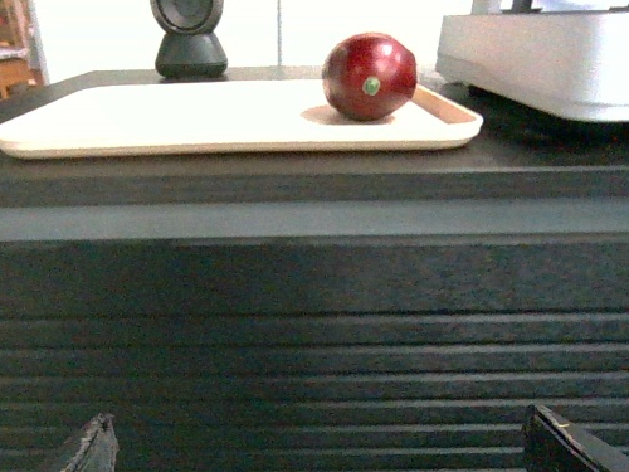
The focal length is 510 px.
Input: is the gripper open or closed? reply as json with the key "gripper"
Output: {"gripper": "open"}
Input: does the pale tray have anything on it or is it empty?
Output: it has something on it
Input: What is the separation between the fingertips and the dark red mango near (369, 77)? Round it. Tell me briefly.
Output: Something like 30 centimeters.
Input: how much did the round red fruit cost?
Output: can't tell from the photo
